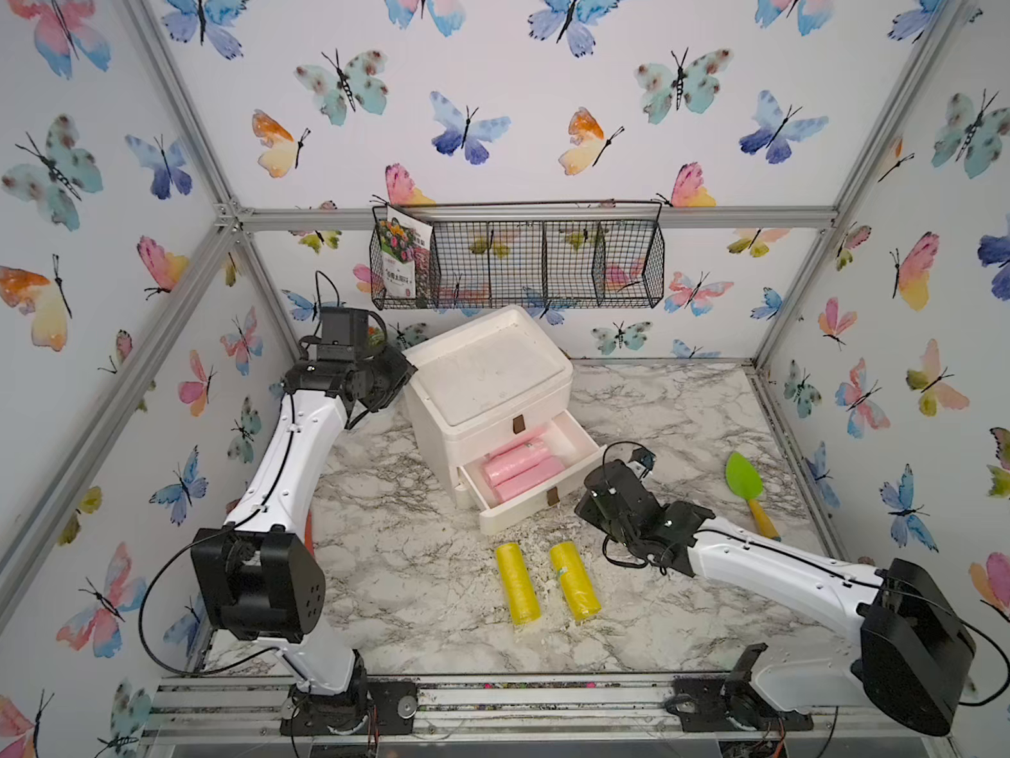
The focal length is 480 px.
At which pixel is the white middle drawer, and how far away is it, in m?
(507, 482), 0.880 m
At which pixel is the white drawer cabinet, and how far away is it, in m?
(489, 397), 0.850 m
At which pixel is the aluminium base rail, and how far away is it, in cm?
(638, 705), 76.3 cm
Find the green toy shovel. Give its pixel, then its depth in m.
(743, 477), 1.016 m
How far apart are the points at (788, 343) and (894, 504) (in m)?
0.473
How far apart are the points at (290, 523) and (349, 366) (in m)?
0.212
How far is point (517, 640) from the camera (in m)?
0.821
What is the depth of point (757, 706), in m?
0.644
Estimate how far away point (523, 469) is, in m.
0.893
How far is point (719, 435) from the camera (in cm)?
109.3
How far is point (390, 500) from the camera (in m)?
0.989
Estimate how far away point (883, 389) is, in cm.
87.3
